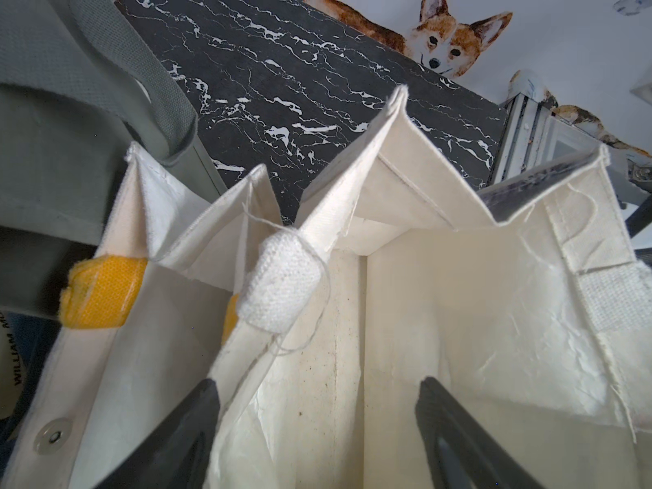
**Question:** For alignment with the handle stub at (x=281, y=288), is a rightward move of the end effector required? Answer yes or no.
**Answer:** No.

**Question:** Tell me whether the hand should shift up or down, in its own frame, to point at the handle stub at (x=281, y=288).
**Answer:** up

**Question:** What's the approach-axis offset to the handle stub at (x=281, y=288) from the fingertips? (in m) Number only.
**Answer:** 0.026

